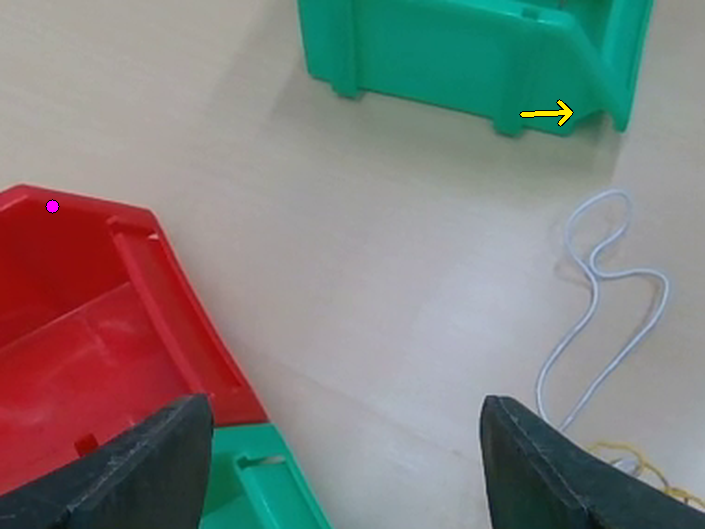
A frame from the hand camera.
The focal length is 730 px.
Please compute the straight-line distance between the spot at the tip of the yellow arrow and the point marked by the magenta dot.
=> 24.4 centimeters
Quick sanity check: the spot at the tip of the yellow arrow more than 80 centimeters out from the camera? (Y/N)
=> N
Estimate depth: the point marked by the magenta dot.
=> 29.7 centimeters
